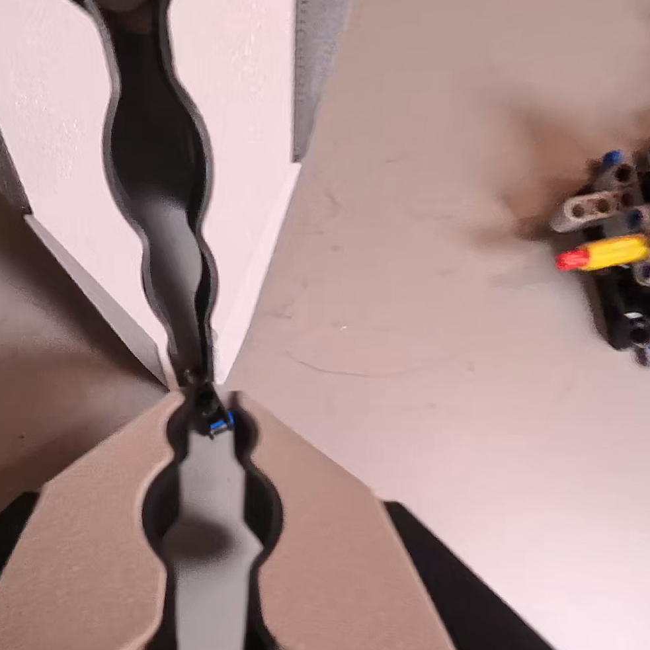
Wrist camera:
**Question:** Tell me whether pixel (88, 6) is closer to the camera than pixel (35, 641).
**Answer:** no

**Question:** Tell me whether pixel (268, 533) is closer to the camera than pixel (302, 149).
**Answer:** yes

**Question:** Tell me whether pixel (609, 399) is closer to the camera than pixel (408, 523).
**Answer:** no

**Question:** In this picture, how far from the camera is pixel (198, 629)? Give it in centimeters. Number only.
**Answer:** 14.2

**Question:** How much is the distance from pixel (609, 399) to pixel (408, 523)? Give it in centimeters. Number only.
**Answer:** 13.0

